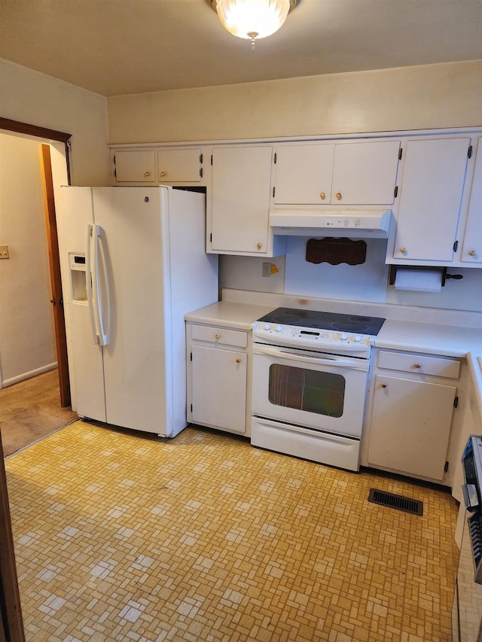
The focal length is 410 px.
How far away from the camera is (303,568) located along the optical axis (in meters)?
1.90

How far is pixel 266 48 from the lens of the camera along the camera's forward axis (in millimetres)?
2197

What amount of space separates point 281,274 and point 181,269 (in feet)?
2.68

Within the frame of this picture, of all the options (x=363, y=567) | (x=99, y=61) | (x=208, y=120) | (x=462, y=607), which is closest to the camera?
(x=462, y=607)

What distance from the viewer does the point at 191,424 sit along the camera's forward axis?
10.5 ft

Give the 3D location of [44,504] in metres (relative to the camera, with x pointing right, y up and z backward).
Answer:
(-1.09, -1.02, -2.27)

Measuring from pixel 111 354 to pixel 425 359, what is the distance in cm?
204

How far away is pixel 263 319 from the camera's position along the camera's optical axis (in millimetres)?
2807

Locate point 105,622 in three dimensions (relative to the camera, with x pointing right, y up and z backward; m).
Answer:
(-0.54, -1.20, -1.63)

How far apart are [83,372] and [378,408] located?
208 cm

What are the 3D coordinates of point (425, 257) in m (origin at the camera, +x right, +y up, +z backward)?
(1.14, 0.39, -2.52)

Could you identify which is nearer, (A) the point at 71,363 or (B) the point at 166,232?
(B) the point at 166,232

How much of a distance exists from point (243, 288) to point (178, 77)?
61.5 inches

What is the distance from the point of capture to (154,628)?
1.60m

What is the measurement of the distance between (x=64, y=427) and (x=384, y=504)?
2.31 meters

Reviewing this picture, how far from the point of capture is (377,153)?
2518 millimetres

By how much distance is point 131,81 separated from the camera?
283 centimetres

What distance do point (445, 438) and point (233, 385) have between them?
1349 mm

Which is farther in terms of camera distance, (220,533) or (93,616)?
(220,533)

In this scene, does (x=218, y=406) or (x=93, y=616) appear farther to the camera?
(x=218, y=406)

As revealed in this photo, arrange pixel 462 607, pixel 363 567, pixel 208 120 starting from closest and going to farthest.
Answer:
pixel 462 607, pixel 363 567, pixel 208 120

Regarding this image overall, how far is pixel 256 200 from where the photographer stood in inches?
112

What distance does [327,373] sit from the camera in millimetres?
2557
